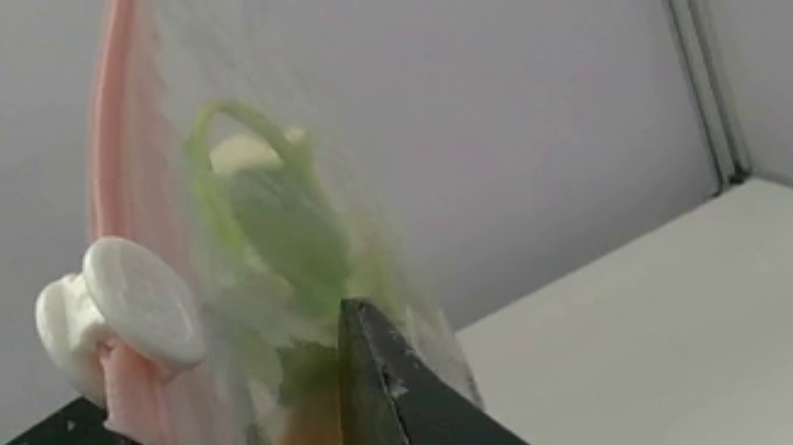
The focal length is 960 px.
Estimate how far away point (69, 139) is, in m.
0.862
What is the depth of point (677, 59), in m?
0.993
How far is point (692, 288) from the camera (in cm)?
82.1
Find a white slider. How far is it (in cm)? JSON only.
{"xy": [130, 297], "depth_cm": 10.4}
